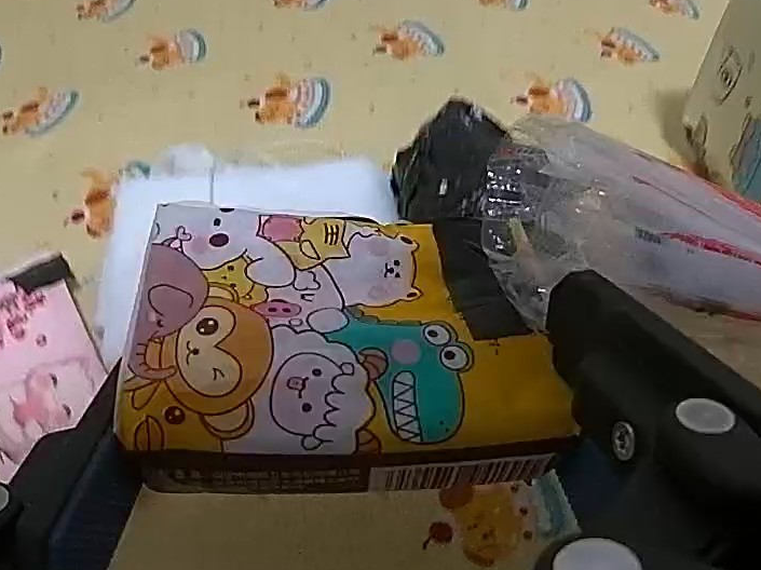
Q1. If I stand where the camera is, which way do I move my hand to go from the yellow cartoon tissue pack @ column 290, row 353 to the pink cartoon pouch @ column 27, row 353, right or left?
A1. left

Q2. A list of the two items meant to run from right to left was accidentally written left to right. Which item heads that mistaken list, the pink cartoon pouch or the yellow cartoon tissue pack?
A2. the pink cartoon pouch

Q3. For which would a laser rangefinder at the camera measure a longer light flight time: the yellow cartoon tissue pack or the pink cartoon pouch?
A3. the pink cartoon pouch

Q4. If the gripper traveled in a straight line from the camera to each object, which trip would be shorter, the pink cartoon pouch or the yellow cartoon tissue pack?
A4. the yellow cartoon tissue pack

